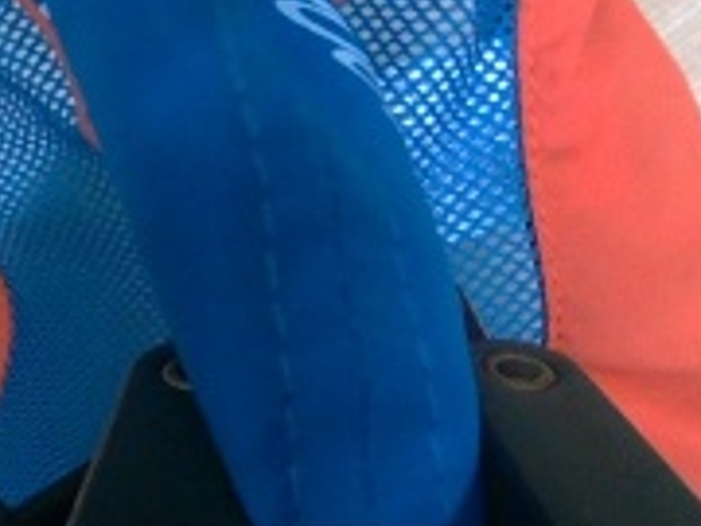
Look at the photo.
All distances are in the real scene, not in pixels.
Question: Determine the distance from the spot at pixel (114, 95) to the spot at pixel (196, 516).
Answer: approx. 1.4in

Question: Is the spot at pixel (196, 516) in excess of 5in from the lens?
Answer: no

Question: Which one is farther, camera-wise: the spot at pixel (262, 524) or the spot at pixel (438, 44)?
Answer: the spot at pixel (438, 44)

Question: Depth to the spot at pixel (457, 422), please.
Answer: approx. 2.9in

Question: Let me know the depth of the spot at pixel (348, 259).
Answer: approx. 2.8in

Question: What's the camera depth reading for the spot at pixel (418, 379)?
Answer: approx. 2.8in

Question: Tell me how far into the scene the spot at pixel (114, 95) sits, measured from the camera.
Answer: approx. 2.8in

